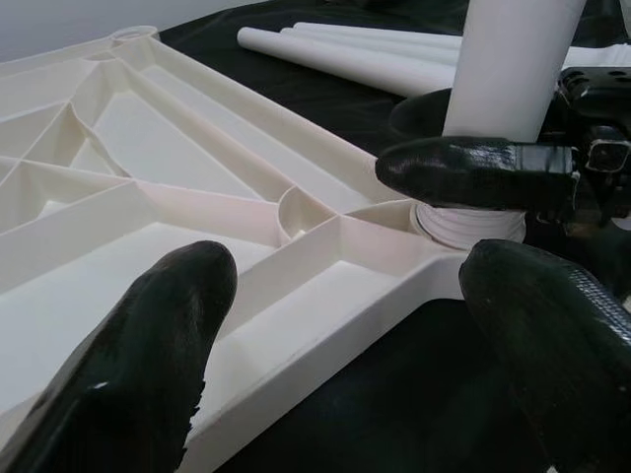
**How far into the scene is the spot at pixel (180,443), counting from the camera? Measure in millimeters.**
Approx. 72 mm.

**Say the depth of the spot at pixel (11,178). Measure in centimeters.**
Approx. 24.5 cm.

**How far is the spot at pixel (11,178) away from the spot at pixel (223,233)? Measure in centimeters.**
Approx. 14.4 cm.

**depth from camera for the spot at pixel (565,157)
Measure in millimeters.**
Approx. 144 mm.

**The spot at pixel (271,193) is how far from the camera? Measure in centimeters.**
Approx. 23.4 cm.

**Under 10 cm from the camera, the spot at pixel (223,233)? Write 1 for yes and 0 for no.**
0

